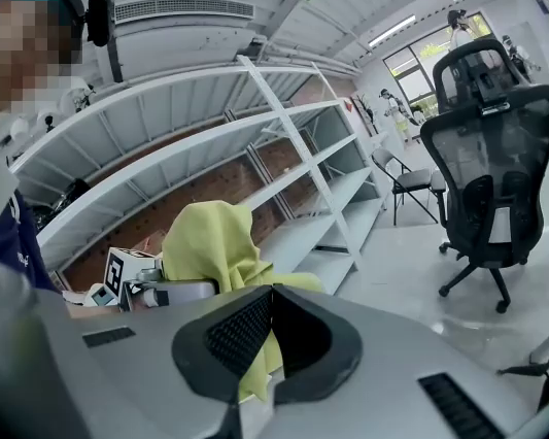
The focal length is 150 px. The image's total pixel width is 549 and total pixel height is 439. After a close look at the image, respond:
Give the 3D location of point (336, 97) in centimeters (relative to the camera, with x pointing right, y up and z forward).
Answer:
(67.8, 131.1, 133.0)

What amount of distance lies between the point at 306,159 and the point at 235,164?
2.341ft

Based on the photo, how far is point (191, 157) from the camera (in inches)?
31.33

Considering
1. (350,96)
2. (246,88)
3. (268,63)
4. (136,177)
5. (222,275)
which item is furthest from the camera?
(350,96)

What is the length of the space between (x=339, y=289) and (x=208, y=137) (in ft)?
4.550

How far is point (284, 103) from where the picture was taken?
65.89 inches

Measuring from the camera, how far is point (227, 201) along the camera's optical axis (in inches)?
52.03

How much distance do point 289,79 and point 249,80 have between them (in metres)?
0.525

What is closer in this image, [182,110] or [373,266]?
[182,110]

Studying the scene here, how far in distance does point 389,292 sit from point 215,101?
192.6 cm

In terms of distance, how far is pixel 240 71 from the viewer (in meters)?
0.759

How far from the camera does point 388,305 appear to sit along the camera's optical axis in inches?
32.01

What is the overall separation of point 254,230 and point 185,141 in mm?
997

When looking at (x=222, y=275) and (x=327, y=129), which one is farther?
(x=327, y=129)

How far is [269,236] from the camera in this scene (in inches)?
56.21

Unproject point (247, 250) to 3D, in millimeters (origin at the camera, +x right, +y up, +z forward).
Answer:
(-30, -36, 174)

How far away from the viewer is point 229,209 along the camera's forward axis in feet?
0.567

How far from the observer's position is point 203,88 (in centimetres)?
76.8

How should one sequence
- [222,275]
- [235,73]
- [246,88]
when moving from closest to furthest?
1. [222,275]
2. [235,73]
3. [246,88]

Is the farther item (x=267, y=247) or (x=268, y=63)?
(x=268, y=63)

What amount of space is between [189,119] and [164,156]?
0.740 m

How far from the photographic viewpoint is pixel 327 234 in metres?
1.644

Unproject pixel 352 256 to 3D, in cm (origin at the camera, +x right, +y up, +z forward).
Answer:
(63.9, -30.6, 119.0)
